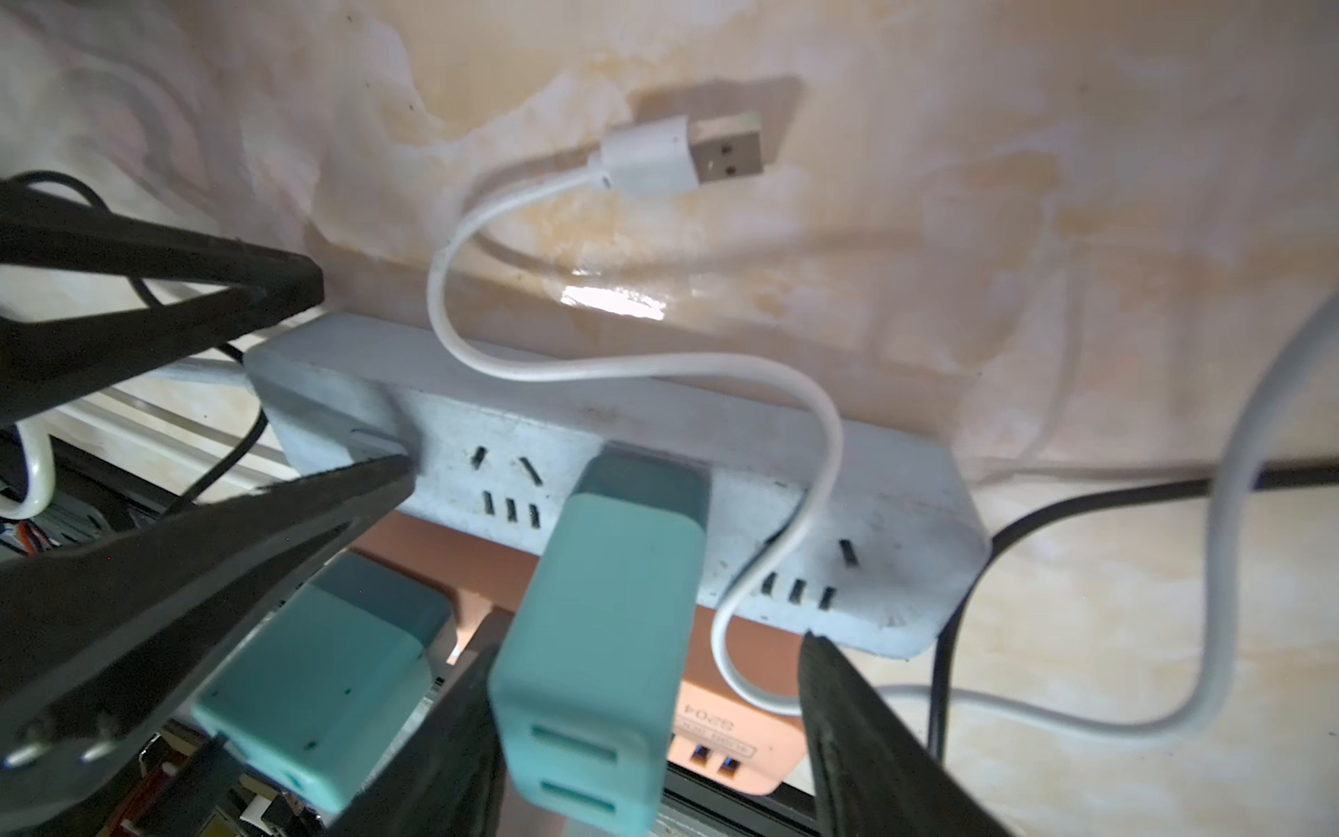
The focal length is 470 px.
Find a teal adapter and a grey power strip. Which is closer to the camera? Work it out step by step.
Teal adapter: at (588, 669), depth ≈ 6.9 cm
Grey power strip: at (360, 385), depth ≈ 11.3 cm
Compare the depths: 6.9 < 11.3
Closer to the camera: teal adapter
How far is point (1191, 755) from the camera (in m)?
0.136
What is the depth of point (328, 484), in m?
0.098
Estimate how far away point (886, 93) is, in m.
0.081
